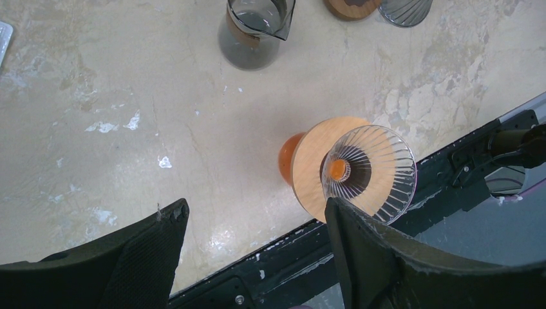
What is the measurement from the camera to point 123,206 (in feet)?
1.27

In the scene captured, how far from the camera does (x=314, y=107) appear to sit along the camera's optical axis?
437 mm

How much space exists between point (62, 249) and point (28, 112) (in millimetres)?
186

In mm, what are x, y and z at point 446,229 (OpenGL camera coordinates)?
(303, -129, -491)

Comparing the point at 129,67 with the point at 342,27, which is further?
the point at 342,27

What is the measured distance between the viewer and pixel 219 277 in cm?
41.7

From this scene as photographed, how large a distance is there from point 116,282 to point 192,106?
0.34 metres

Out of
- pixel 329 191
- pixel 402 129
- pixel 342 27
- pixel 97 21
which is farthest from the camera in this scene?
pixel 402 129

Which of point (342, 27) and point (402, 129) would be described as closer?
point (342, 27)

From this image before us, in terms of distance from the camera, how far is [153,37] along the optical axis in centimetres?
38.3

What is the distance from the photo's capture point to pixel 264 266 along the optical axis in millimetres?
429

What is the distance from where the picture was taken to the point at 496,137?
480 millimetres

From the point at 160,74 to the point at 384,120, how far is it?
1.171 feet

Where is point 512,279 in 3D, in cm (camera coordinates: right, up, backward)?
(3.7, -1.9, -4.3)

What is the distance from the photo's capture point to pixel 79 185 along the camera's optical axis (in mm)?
373

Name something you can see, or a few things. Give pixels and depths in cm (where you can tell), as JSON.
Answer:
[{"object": "glass carafe", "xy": [254, 33]}, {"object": "dripper", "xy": [368, 170], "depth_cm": 30.6}]

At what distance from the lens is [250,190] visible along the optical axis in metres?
0.42

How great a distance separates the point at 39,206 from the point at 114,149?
0.12 meters
